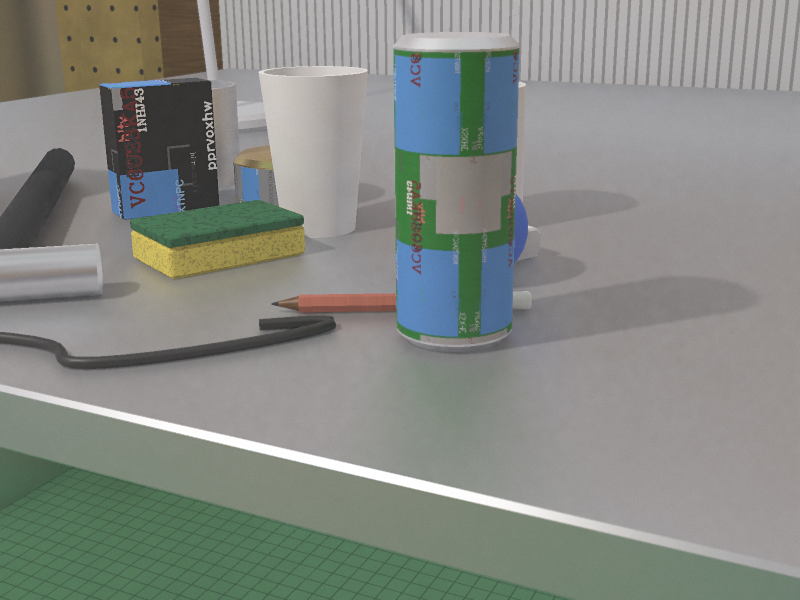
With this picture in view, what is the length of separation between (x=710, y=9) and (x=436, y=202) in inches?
43.16

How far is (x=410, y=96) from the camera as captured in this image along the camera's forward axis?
41.1cm

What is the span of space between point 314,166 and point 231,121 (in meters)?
0.194

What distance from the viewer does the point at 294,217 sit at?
0.585 meters

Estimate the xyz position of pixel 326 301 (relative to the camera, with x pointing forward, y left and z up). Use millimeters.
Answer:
(490, 36, -1)

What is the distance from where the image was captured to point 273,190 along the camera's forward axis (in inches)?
27.38

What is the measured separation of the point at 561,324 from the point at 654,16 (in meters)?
1.055

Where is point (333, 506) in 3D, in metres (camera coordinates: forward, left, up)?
(0.348, 0.023, -0.072)

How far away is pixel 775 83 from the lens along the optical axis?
1361 mm

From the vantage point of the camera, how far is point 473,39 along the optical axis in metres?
0.400

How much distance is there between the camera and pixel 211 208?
60.7 cm

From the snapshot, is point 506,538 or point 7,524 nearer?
point 506,538

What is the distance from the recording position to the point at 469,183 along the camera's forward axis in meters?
0.414

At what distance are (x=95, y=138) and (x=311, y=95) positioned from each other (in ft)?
1.637

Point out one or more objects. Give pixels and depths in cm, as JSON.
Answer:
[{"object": "cup", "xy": [316, 142], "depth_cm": 60.8}, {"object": "can", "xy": [455, 187], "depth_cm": 41.4}]

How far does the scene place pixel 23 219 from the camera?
58.7 cm

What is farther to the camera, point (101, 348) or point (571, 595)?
point (101, 348)
